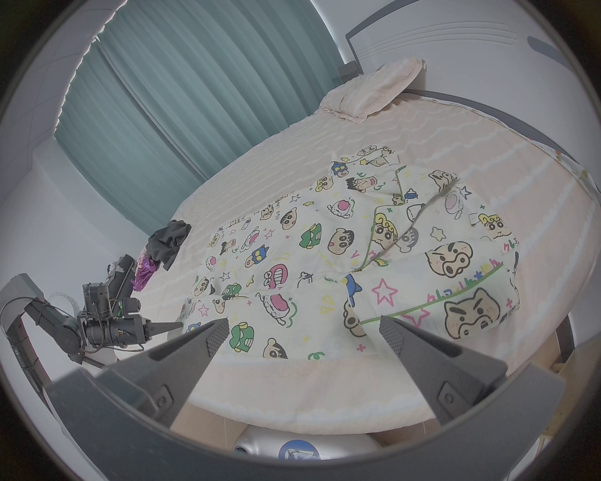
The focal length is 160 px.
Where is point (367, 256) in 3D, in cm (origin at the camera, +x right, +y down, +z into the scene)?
(8.3, 2.0, 19.0)

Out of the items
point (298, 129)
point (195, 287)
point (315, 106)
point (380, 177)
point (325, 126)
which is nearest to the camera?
point (380, 177)

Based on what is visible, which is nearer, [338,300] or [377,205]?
[338,300]

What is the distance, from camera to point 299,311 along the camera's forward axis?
194 millimetres

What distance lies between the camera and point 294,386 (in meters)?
0.148

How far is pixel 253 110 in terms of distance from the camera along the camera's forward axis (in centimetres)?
115.6

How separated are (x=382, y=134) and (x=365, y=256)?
40.6 cm

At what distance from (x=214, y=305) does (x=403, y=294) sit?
0.295 m

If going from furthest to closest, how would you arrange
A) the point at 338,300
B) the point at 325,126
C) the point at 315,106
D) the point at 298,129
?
the point at 315,106
the point at 298,129
the point at 325,126
the point at 338,300

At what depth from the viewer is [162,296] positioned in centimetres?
44.7

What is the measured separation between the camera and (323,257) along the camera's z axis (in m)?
0.229

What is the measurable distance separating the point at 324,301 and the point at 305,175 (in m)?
0.344

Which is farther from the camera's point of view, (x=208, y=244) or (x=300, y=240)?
(x=208, y=244)

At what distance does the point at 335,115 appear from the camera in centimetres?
68.2

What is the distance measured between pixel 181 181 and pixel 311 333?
202.5cm

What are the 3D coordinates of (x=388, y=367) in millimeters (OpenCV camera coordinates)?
(86, 124, 121)

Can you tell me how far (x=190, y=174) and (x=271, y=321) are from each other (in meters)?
1.888

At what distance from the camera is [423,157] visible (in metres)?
0.252

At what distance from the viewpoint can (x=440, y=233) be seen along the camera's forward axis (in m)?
0.169

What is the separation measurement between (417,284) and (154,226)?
2.783 metres

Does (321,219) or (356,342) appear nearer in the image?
(356,342)

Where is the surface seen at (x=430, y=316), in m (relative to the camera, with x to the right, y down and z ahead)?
(0.112, 0.065, 0.108)

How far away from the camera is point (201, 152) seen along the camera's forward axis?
1330 mm
